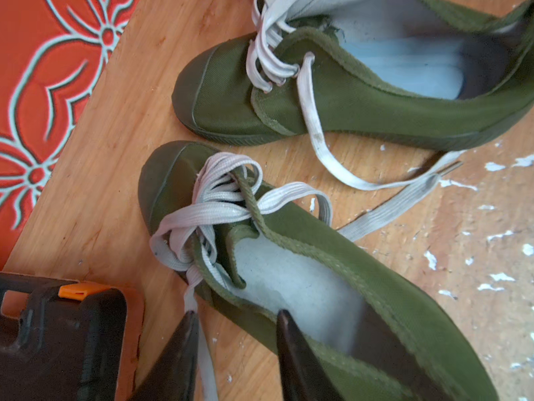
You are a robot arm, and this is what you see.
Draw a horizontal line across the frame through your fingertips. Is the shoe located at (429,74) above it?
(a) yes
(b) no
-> (a)
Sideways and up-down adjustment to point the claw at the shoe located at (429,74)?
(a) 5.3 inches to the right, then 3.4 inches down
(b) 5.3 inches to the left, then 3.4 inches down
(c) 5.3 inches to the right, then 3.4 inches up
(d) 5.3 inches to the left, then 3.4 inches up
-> (c)
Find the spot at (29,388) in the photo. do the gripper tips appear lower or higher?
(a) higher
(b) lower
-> (a)
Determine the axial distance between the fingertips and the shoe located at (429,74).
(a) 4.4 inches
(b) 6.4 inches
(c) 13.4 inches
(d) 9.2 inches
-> (a)
